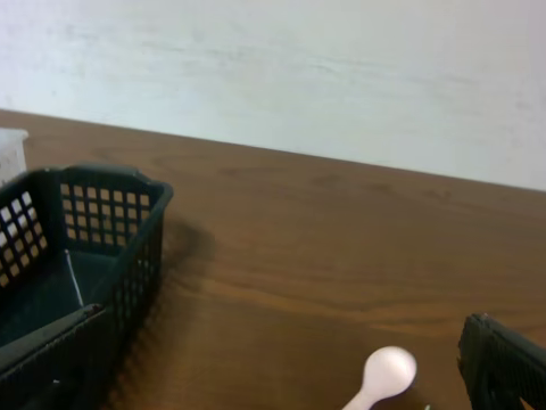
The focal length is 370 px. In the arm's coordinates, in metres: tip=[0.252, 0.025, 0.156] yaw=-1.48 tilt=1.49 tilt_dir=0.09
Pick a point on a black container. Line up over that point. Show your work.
Black container: pixel (43, 261)
Going straight down, the gripper lands: below the picture
Offset right in the picture ≈ -0.209 m
Offset up in the picture ≈ 0.191 m
Picture right, in the arm's axes = (cos(yaw), sin(yaw)) = (cos(-1.48), sin(-1.48)) = (0.091, -0.996)
Picture up, in the arm's axes = (-sin(yaw), cos(yaw)) = (0.996, 0.091)
Move = offset right × picture right + offset up × picture up = -0.209 × (0.091, -0.996) + 0.191 × (0.996, 0.091) = (0.171, 0.226) m
Target = tip + move = (0.252, 0.025) + (0.171, 0.226) = (0.423, 0.251) m
Length of the move = √(0.171² + 0.226²) = 0.283 m
Lined up to begin with (within 0.02 m)? 0.283 ≥ 0.02, so no
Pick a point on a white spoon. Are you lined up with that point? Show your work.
White spoon: pixel (390, 369)
Going straight down, the gripper lands: below the picture
Offset right in the picture ≈ 0.089 m
Offset up in the picture ≈ 0.115 m
Picture right, in the arm's axes = (cos(yaw), sin(yaw)) = (cos(-1.48), sin(-1.48)) = (0.091, -0.996)
Picture up, in the arm's axes = (-sin(yaw), cos(yaw)) = (0.996, 0.091)
Move = offset right × picture right + offset up × picture up = 0.089 × (0.091, -0.996) + 0.115 × (0.996, 0.091) = (0.123, -0.078) m
Target = tip + move = (0.252, 0.025) + (0.123, -0.078) = (0.375, -0.053) m
Length of the move = √(0.123² + (-0.078)²) = 0.146 m
Lined up (within 0.02 m)? 0.146 ≥ 0.02, so no
